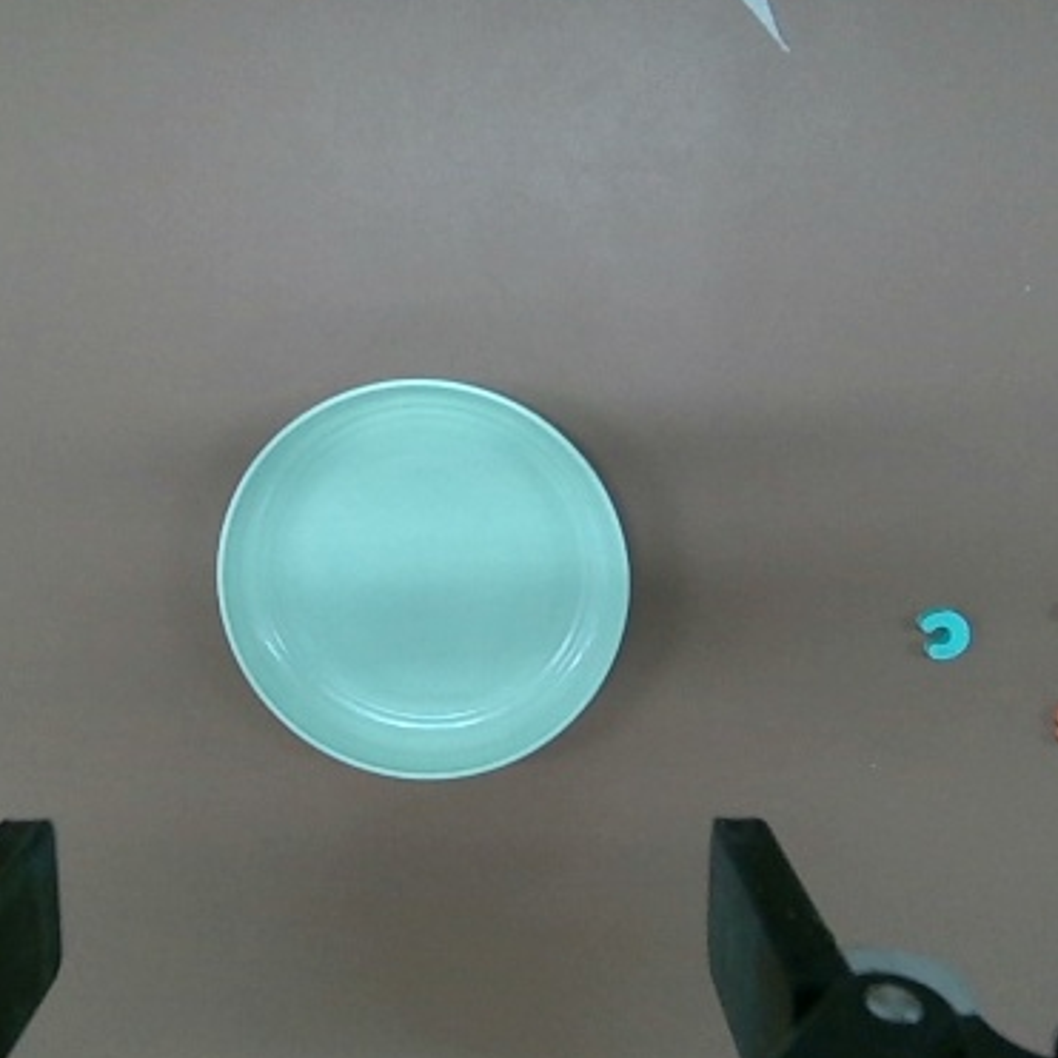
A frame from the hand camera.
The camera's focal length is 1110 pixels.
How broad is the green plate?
0.196 m
